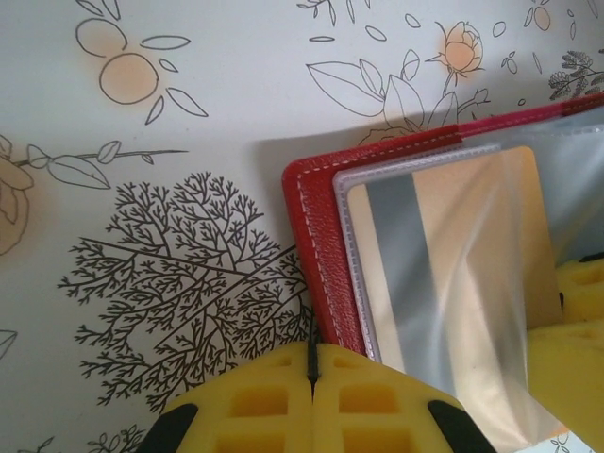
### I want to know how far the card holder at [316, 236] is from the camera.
8.9 cm

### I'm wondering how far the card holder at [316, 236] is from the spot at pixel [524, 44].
11.7 cm

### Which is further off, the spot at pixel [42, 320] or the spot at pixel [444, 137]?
the spot at pixel [444, 137]

